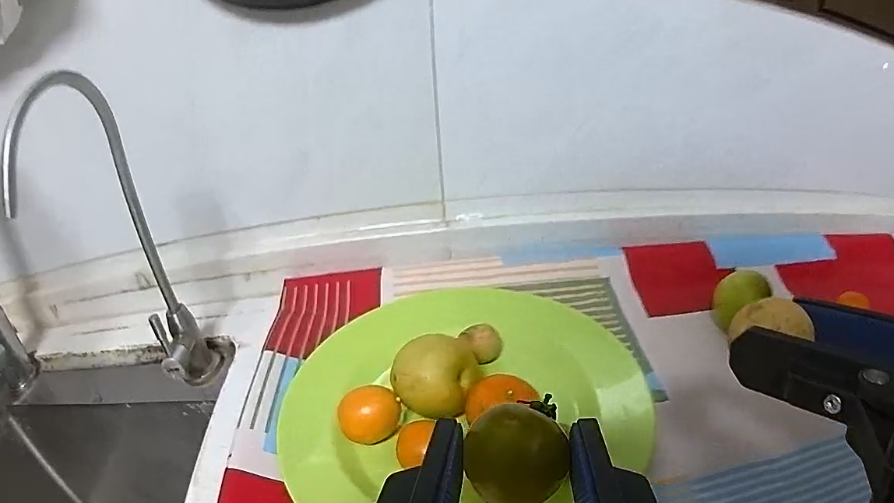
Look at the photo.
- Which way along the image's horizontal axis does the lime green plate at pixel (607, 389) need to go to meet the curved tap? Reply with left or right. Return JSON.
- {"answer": "left"}
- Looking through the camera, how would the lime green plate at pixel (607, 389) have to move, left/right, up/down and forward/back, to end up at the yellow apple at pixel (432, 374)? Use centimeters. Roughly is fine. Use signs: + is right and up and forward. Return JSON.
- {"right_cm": -10, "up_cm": 1, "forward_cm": -3}
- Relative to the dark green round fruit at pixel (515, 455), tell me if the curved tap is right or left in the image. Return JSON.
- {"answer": "left"}
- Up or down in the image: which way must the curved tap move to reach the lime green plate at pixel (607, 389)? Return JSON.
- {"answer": "down"}
